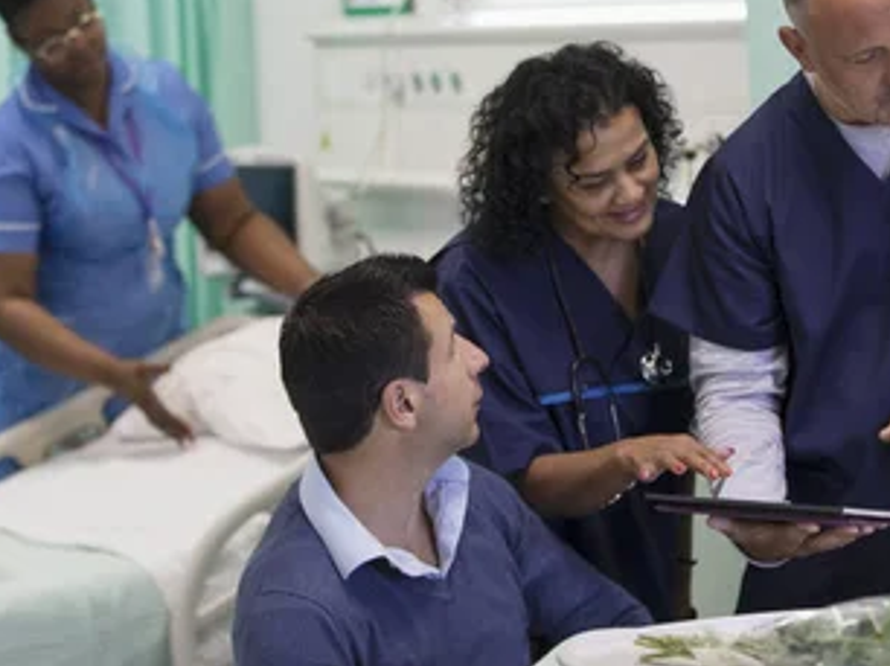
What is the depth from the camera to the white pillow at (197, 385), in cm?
364.5
